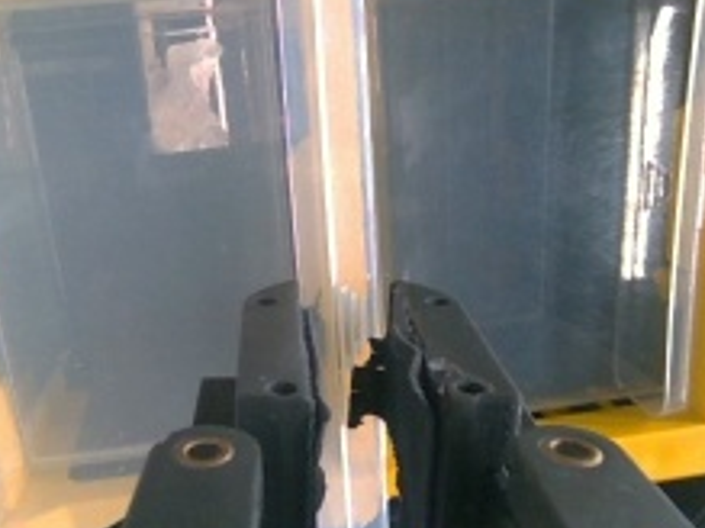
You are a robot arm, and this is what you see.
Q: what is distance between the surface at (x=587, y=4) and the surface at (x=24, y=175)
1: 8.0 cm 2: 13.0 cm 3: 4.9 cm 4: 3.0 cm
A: 2
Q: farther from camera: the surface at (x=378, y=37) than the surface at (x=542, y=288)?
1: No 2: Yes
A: 1
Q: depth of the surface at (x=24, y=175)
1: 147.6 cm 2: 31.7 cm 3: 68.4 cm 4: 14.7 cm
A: 4
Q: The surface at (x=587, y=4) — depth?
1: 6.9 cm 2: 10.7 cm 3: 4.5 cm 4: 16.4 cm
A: 4
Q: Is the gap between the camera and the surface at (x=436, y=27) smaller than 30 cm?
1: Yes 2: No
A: 1
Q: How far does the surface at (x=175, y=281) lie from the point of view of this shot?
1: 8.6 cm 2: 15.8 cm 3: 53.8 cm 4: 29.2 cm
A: 2
